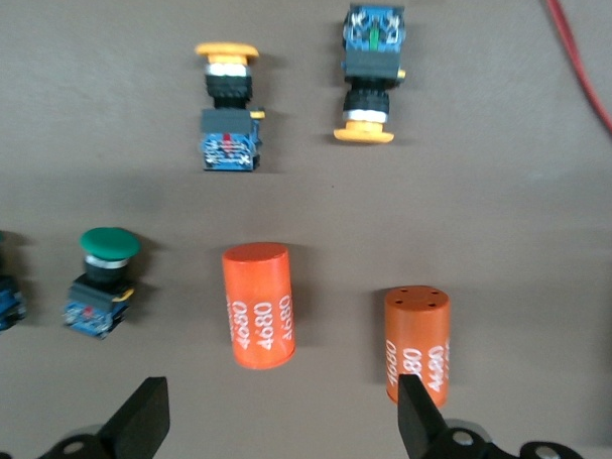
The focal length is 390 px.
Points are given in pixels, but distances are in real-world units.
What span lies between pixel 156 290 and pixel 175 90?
0.15m

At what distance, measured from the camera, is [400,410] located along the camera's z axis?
14.2 cm

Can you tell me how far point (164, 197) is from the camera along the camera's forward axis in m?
0.29

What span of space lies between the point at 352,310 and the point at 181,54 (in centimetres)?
22.0

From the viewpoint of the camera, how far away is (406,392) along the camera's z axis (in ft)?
0.44

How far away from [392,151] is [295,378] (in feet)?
0.64

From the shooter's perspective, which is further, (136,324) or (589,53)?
(136,324)

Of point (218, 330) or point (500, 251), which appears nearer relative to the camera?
point (500, 251)

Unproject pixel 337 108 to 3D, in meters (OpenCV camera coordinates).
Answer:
(0.021, -0.083, 0.268)

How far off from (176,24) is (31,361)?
0.985ft

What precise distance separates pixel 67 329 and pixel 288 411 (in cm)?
19.8

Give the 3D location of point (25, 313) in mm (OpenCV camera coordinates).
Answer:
(-233, 70, 322)

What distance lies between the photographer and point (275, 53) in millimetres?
263

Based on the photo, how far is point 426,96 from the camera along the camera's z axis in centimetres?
26.2

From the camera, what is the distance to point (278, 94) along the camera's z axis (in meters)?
0.27

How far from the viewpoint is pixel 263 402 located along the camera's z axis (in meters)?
0.33

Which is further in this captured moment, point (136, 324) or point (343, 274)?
point (136, 324)

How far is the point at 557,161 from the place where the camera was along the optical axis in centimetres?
26.6

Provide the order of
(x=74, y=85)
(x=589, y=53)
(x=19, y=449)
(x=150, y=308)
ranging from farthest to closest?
(x=19, y=449), (x=150, y=308), (x=74, y=85), (x=589, y=53)

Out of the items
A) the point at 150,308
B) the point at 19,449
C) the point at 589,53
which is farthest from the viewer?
the point at 19,449

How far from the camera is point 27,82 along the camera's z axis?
27.6 centimetres

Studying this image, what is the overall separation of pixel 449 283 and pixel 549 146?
0.385ft

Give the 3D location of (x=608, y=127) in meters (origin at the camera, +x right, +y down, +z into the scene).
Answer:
(0.202, -0.068, 0.258)
